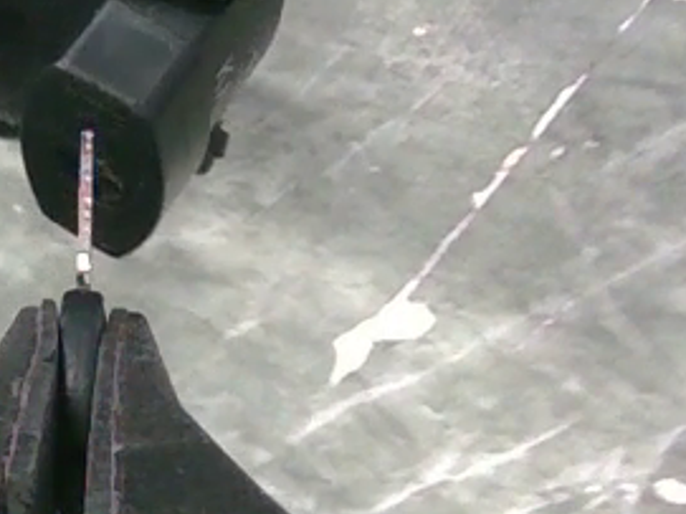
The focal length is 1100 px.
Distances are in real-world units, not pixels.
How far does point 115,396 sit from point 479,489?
0.207 meters

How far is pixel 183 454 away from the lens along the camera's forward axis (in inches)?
3.63

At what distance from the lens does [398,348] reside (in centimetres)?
31.8

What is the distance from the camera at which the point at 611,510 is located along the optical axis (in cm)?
29.3

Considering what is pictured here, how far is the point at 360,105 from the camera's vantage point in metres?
0.347

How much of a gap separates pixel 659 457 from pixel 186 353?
0.428ft

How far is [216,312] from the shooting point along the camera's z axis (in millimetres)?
333

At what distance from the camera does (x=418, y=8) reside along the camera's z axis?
0.355 meters

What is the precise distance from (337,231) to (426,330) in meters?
0.040

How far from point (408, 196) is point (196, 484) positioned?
0.251 meters

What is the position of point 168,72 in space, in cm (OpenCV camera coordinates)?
(-2.8, -2.9, 17.0)

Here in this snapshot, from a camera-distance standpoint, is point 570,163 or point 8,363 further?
point 570,163

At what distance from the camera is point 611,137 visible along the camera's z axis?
327 millimetres

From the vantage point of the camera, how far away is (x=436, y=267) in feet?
1.063

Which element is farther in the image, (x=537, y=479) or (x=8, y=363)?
(x=537, y=479)

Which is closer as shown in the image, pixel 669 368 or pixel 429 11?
pixel 669 368

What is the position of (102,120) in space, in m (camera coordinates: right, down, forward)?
(-0.038, -0.022, 0.171)

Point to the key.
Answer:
(87, 203)
